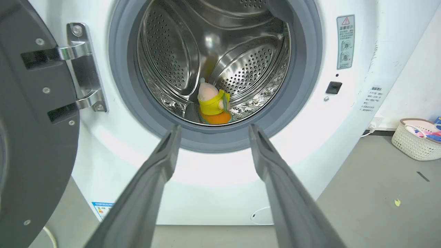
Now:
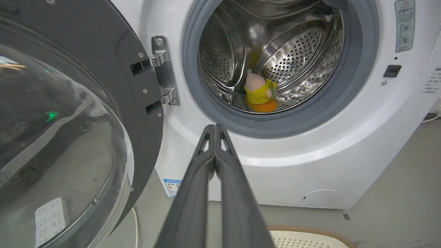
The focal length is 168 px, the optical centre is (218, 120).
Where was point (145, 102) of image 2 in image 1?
[47, 106]
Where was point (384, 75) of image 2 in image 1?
[326, 92]
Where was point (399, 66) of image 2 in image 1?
[340, 83]
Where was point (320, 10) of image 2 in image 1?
[273, 27]
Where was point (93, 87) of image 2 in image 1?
out of view
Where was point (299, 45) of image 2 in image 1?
[253, 59]
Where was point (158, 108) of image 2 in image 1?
[71, 114]
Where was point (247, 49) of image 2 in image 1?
[202, 58]
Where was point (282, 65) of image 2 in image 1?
[237, 78]
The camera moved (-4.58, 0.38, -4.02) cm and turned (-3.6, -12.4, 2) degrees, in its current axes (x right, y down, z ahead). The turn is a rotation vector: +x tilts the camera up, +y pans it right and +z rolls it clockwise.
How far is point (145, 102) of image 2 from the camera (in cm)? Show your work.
In image 1: (47, 106)
Lens distortion: too large to triangulate
Depth by eye ~ 28.9 cm
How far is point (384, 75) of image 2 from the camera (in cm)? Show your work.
In image 1: (326, 92)
Lens distortion: too large to triangulate
Depth by eye ~ 28.4 cm
